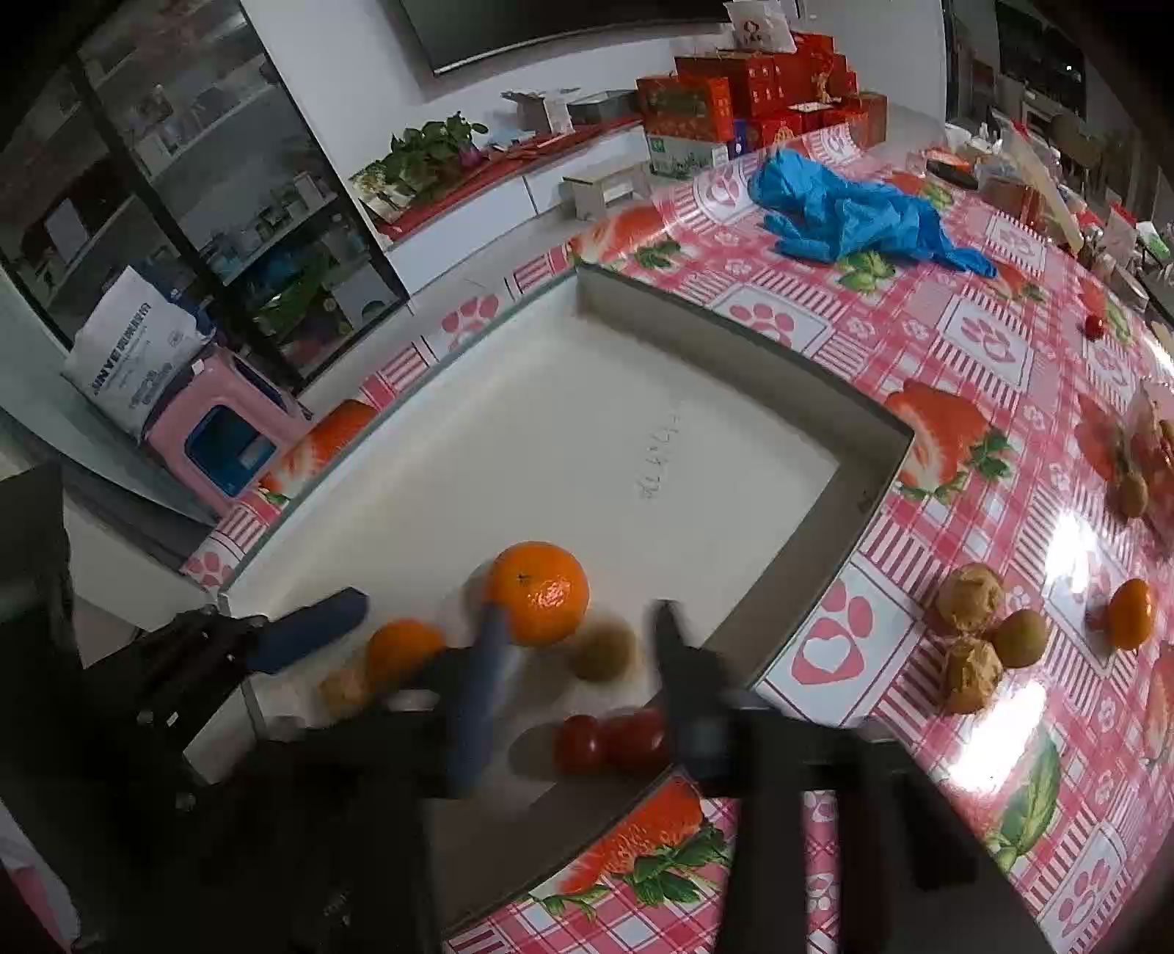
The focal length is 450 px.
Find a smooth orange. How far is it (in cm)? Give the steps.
Location: (540, 584)
Edges: (511, 546), (568, 636)
Span in pixels = √((568 - 511)² + (636 - 546)²) = 107 px
Actual span ≈ 3.8 cm
Distance = focal length × actual span / span in pixels = 450 × 3.8 / 107 = 16.0 cm
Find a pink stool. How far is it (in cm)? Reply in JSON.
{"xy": [221, 428], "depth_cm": 87.4}
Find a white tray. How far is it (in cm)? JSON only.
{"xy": [613, 422], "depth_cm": 21.8}
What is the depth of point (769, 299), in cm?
24.6
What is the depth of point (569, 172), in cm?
131.1
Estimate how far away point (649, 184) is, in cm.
140.6
